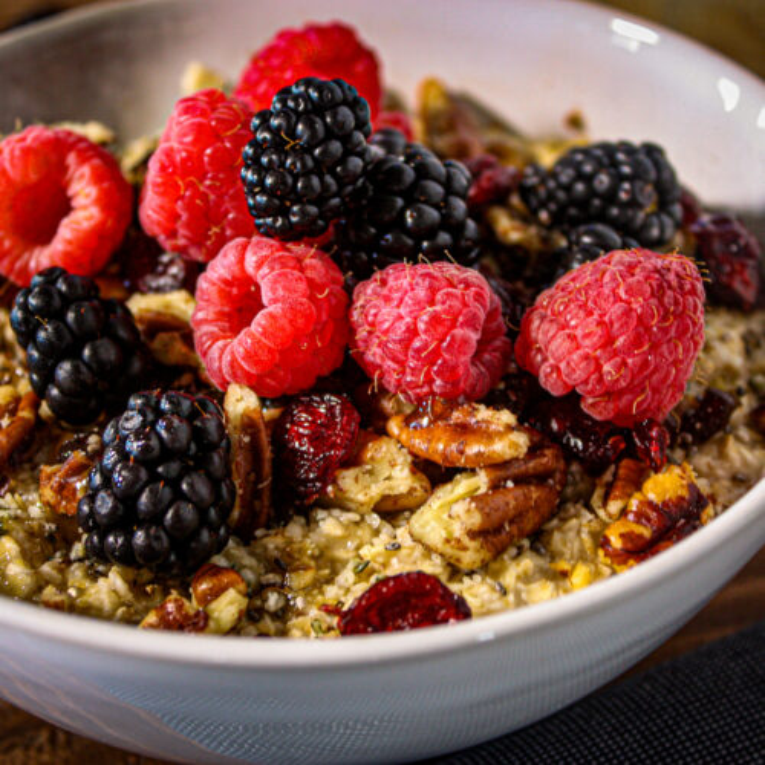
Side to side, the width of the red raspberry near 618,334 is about 2 cm.
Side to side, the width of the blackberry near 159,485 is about 2 cm.
